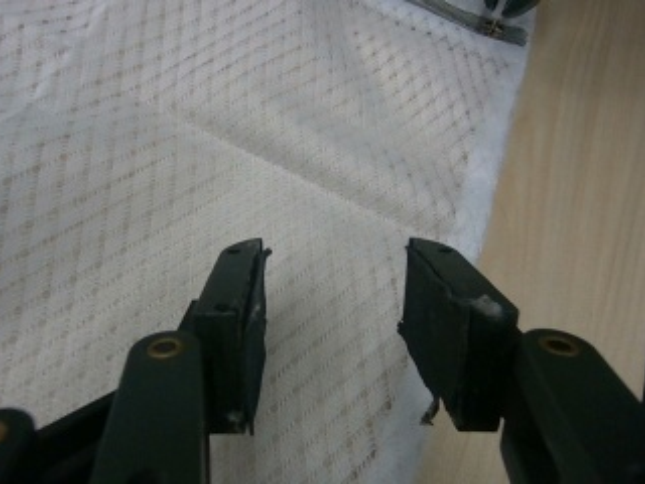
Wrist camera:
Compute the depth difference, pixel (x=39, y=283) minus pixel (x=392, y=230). about -33 millimetres
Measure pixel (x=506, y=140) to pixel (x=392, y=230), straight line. about 69 millimetres
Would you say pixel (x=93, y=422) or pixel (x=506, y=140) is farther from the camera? pixel (x=506, y=140)
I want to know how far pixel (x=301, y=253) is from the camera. about 136 millimetres
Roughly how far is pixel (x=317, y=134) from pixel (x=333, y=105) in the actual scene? about 15 millimetres
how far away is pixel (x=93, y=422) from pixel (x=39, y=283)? about 71 millimetres
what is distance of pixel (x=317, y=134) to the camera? about 156 millimetres
